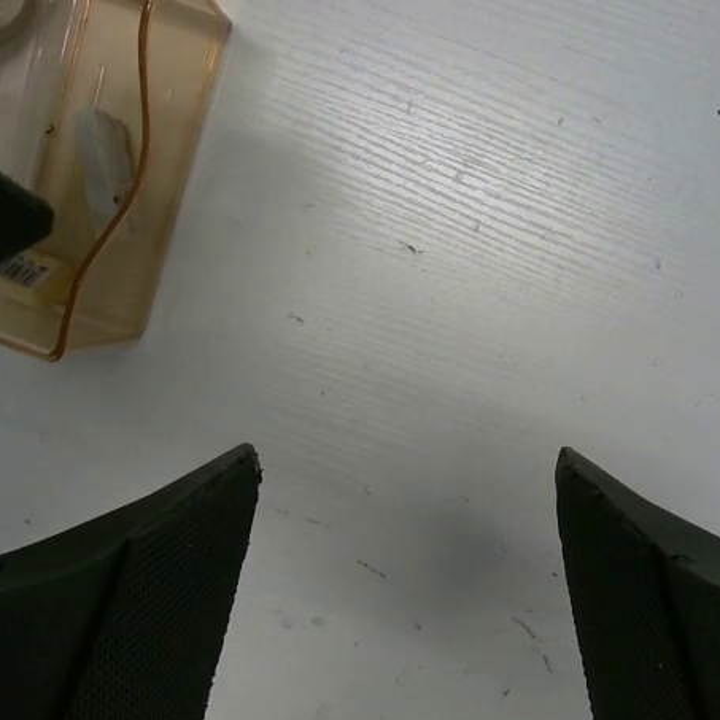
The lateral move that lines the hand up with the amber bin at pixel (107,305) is 15 centimetres left.
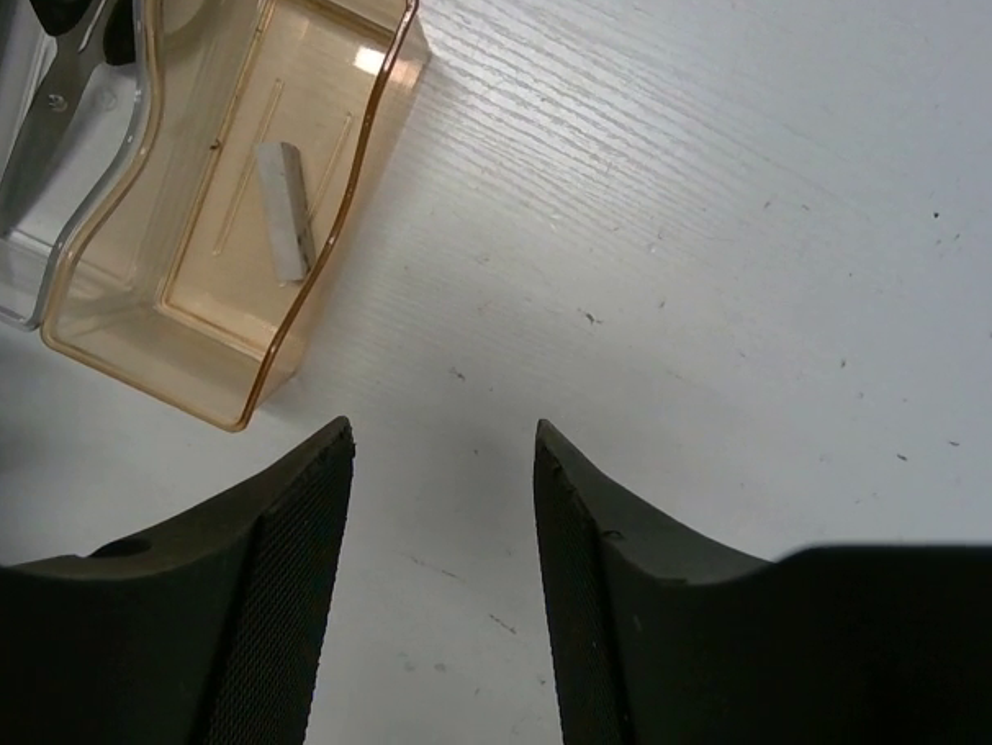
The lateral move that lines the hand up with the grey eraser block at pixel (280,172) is 7 centimetres left.
